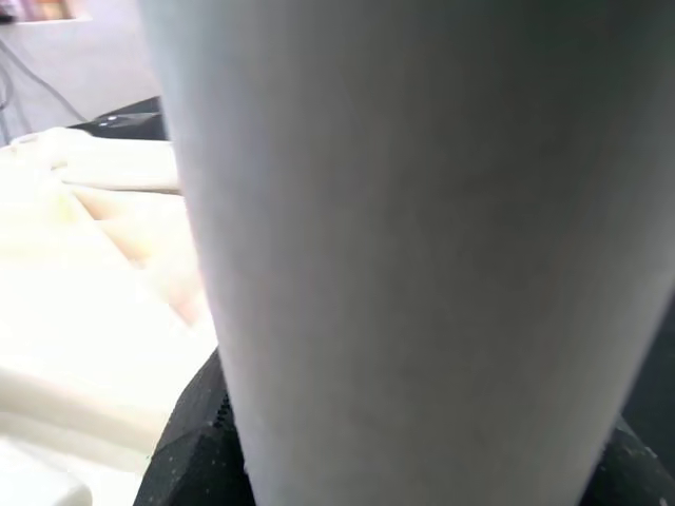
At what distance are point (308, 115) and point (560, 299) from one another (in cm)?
3.3

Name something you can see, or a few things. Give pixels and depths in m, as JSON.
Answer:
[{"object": "upright leg", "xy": [410, 241], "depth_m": 0.043}]

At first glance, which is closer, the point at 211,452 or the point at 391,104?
the point at 391,104

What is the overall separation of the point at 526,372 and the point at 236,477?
42mm

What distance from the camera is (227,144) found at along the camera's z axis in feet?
0.143

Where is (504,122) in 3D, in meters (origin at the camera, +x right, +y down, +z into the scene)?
(0.015, -0.011, 0.038)

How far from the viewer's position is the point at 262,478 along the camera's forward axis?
0.061 metres

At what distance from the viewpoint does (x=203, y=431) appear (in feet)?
0.200

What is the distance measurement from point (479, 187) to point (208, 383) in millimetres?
52

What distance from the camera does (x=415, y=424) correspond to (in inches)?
2.10

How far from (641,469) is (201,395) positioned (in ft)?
0.210

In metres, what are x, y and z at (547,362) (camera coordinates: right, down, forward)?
(0.024, 0.013, 0.050)

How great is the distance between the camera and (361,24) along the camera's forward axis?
1.41 inches

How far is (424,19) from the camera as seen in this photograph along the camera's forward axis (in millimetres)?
35

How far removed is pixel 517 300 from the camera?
0.150ft

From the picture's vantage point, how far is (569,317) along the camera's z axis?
0.048m
